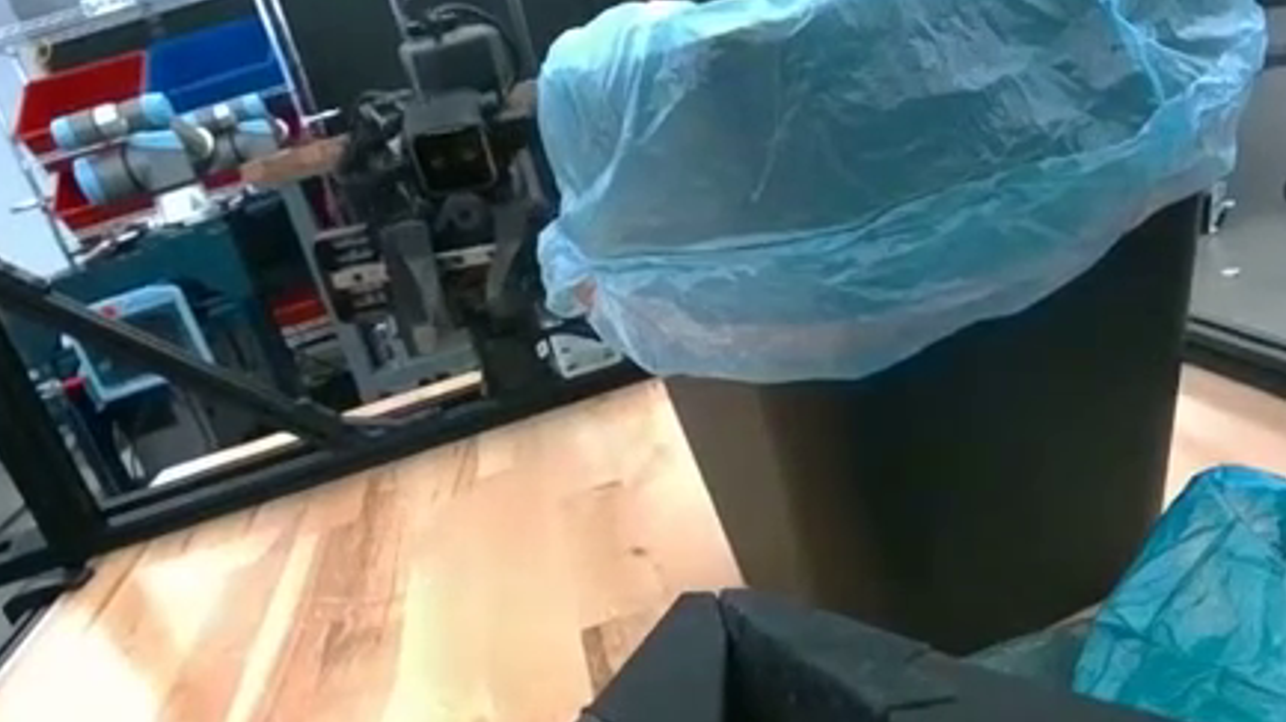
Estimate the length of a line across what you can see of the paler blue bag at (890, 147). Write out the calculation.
Actual size ≈ 20.3 cm
Edges: (553, 170), (1235, 124)
Apparent size = √((1235 - 553)² + (170 - 124)²) = 684 px
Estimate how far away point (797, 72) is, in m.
0.249
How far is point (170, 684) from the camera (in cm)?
51.7
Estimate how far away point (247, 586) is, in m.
0.610
